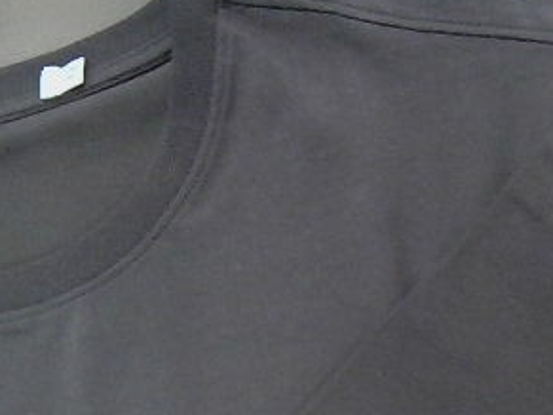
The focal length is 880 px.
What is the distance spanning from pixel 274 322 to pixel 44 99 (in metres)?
0.13

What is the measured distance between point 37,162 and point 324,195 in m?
0.11

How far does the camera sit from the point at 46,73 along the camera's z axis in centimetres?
34.1

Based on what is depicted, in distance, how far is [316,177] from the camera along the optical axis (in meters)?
0.29

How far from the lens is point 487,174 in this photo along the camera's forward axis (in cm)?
27.1

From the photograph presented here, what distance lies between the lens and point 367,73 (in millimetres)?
295

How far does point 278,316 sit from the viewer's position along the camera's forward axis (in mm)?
286

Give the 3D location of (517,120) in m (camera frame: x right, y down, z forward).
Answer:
(0.075, -0.027, 0.271)

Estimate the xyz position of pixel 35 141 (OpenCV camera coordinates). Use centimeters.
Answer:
(-8.8, -2.4, 33.7)

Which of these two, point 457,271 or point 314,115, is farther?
point 314,115

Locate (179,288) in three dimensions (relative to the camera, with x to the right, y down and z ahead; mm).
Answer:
(-33, 28, 302)

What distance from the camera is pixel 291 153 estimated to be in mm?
298

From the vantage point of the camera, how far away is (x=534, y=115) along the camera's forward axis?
0.27m

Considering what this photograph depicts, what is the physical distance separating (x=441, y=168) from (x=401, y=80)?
0.03 meters

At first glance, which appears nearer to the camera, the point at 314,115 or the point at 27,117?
the point at 314,115

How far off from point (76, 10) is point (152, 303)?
118 millimetres

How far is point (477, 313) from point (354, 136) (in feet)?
0.24

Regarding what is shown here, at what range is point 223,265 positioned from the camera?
298 millimetres

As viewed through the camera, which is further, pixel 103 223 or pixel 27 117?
pixel 27 117

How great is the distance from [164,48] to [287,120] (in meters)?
0.06

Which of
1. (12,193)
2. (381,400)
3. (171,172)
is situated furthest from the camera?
(12,193)

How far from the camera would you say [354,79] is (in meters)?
0.30

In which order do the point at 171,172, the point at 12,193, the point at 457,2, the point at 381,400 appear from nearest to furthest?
the point at 381,400, the point at 457,2, the point at 171,172, the point at 12,193
